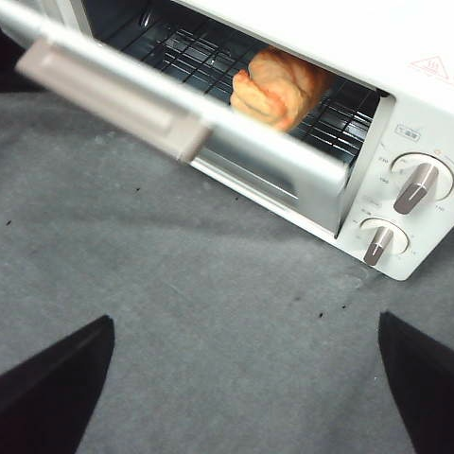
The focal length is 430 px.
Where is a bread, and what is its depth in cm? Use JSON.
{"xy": [281, 87], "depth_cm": 30.4}
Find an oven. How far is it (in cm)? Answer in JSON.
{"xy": [422, 117], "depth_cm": 21.8}
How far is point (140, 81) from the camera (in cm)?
24.7
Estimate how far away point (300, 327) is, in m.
0.361
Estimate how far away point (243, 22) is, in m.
0.239
